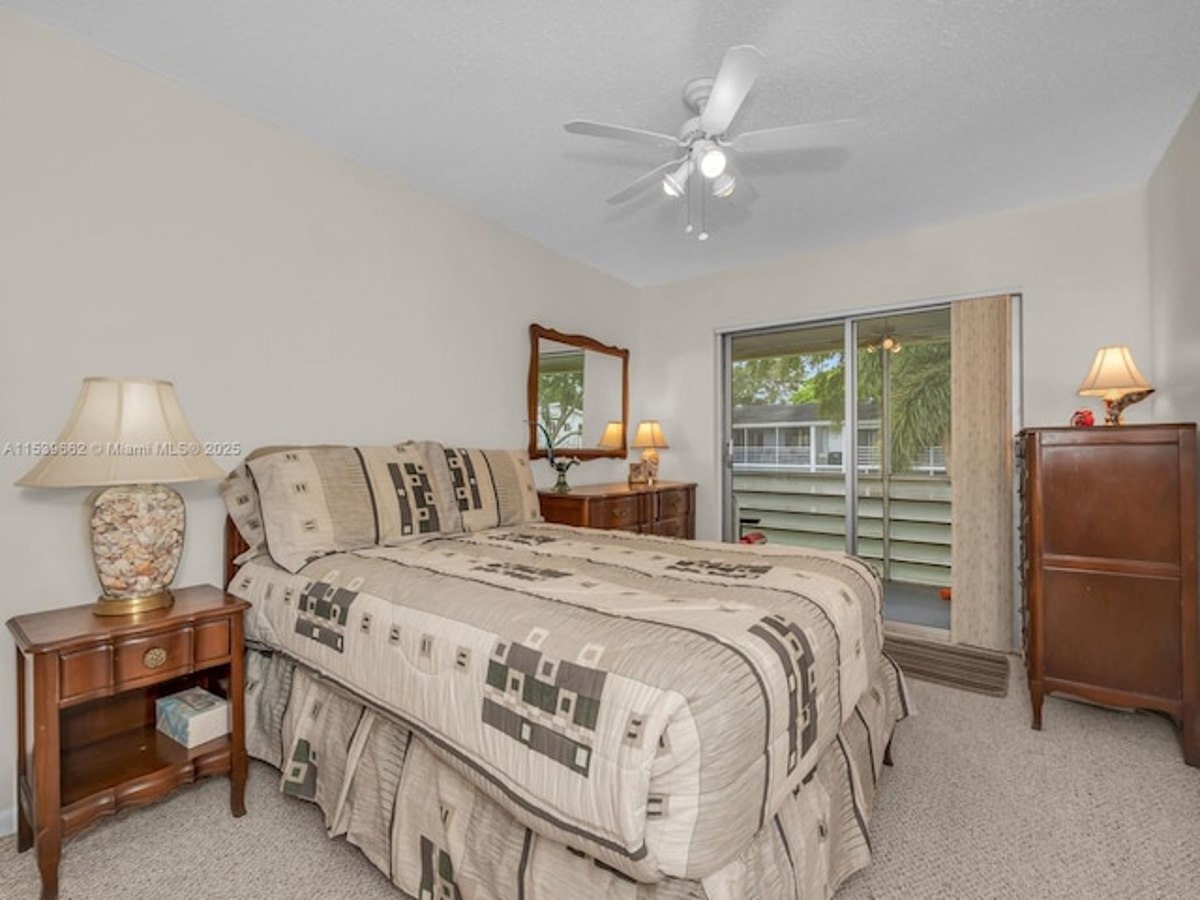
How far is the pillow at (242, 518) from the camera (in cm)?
212.5
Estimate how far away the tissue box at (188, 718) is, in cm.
182.5
